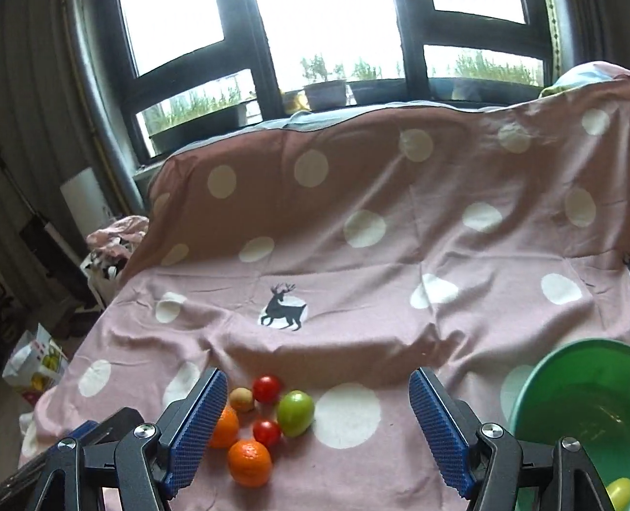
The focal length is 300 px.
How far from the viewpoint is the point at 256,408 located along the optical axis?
0.282m

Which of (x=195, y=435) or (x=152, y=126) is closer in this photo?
(x=195, y=435)

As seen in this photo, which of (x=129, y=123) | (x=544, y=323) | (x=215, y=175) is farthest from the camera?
(x=129, y=123)

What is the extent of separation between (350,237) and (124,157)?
3.833ft

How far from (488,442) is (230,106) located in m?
1.359

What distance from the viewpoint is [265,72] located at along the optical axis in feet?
3.272

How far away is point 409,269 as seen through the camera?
41.4cm

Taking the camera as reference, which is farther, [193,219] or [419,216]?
[193,219]

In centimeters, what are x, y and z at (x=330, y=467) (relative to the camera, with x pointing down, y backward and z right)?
(18.5, -21.5, 1.3)

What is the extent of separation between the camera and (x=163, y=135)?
3.980ft

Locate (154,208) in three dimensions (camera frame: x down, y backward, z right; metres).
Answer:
(-0.116, -0.608, -0.363)

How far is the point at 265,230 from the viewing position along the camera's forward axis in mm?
574

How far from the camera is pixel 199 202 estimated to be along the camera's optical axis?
0.609 m

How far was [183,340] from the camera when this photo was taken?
1.207 feet

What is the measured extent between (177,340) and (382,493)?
318mm

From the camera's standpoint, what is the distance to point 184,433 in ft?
0.239

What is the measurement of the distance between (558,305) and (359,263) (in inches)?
11.67

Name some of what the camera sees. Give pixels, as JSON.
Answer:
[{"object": "green bowl", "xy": [593, 347]}, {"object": "windows", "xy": [322, 32]}, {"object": "yellow-green fruit", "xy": [618, 492]}]
